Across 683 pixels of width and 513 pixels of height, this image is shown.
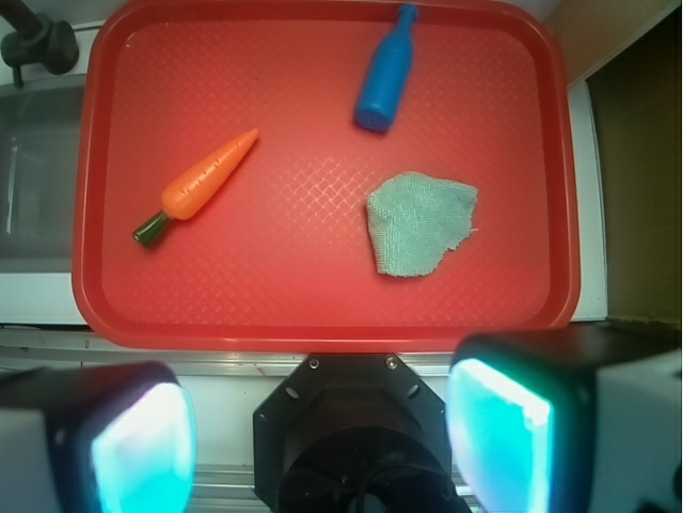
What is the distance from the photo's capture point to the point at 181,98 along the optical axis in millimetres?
286

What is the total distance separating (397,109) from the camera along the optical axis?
0.929 feet

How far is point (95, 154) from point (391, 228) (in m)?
0.243

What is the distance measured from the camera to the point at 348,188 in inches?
11.20

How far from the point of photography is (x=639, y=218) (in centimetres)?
25.9

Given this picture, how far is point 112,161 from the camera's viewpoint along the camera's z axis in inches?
11.09

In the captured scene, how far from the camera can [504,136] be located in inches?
11.49

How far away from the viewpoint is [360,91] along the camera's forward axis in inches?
11.06

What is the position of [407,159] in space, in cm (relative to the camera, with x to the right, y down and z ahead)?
(6.8, -8.4, 28.8)

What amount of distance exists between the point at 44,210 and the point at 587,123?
1.569 ft

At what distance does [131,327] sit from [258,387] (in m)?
0.108

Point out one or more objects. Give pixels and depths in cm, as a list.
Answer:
- grey faucet [37, 43]: 25.9 cm
- red tray [319, 310]: 27.9 cm
- carrot [208, 176]: 26.7 cm
- blue bottle [384, 68]: 27.5 cm
- crumpled pale teal cloth [417, 222]: 26.1 cm

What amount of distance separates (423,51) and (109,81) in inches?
10.62

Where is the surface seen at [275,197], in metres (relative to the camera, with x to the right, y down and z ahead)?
(-0.039, -0.051, 0.282)

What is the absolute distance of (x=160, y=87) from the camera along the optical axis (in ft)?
0.940
